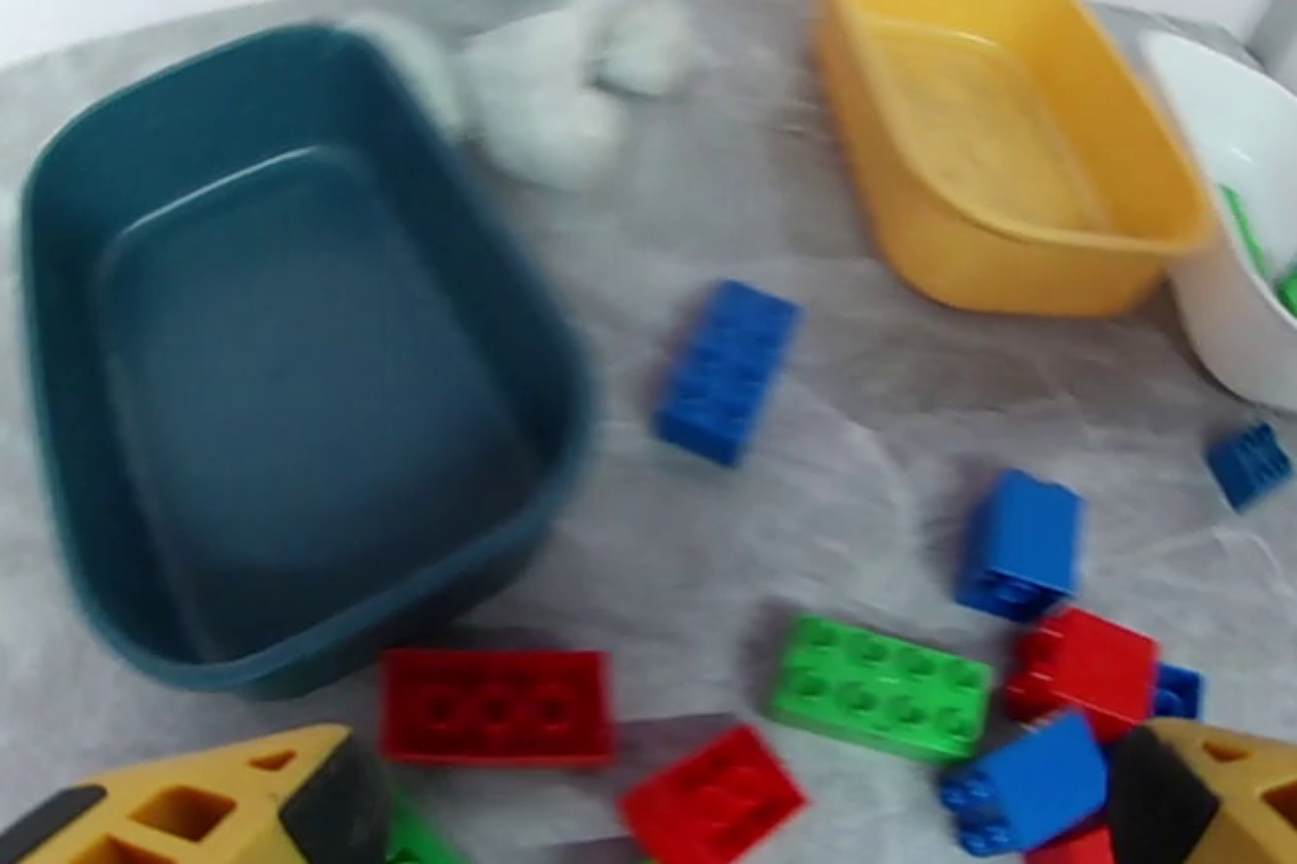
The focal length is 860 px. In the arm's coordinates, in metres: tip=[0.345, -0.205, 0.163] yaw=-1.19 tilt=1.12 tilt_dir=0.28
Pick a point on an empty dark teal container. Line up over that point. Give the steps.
Empty dark teal container: at (269, 358)
Where the gripper would land: (649, 846)
Offset right in the image: about -0.148 m
Offset up in the image: about 0.149 m
Image right, in the arm's axes = (cos(yaw), sin(yaw)) = (cos(-1.19), sin(-1.19)) = (0.372, -0.928)
Image up, in the arm's axes = (-sin(yaw), cos(yaw)) = (0.928, 0.372)
Move = offset right * image right + offset up * image up = -0.148 * (0.372, -0.928) + 0.149 * (0.928, 0.372) = (0.083, 0.193) m
New position = tip + move = (0.345, -0.205) + (0.083, 0.193) = (0.428, -0.012) m
Length of the move = sqrt(0.083^2 + 0.193^2) = 0.210 m
Lined up before moving (within 0.02 m)? 0.210 >= 0.02, so no
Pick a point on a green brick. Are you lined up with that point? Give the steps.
Green brick: at (879, 688)
Where the gripper would land: (649, 846)
Offset right in the image: about 0.066 m
Offset up in the image: about 0.050 m
Image right, in the arm's axes = (cos(yaw), sin(yaw)) = (cos(-1.19), sin(-1.19)) = (0.372, -0.928)
Image up, in the arm's axes = (-sin(yaw), cos(yaw)) = (0.928, 0.372)
Move = offset right * image right + offset up * image up = 0.066 * (0.372, -0.928) + 0.050 * (0.928, 0.372) = (0.071, -0.043) m
New position = tip + move = (0.345, -0.205) + (0.071, -0.043) = (0.416, -0.248) m
Length of the move = sqrt(0.071^2 + (-0.043)^2) = 0.083 m
Lined up (within 0.02 m)? 0.083 >= 0.02, so no
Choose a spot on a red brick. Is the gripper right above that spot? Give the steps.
Red brick: at (497, 706)
Where the gripper would land: (649, 846)
Offset right in the image: about -0.043 m
Offset up in the image: about 0.037 m
Image right, in the arm's axes = (cos(yaw), sin(yaw)) = (cos(-1.19), sin(-1.19)) = (0.372, -0.928)
Image up, in the arm's axes = (-sin(yaw), cos(yaw)) = (0.928, 0.372)
Move = offset right * image right + offset up * image up = -0.043 * (0.372, -0.928) + 0.037 * (0.928, 0.372) = (0.018, 0.054) m
New position = tip + move = (0.345, -0.205) + (0.018, 0.054) = (0.363, -0.151) m
Length of the move = sqrt(0.018^2 + 0.054^2) = 0.057 m
Lined up (within 0.02 m)? 0.057 >= 0.02, so no
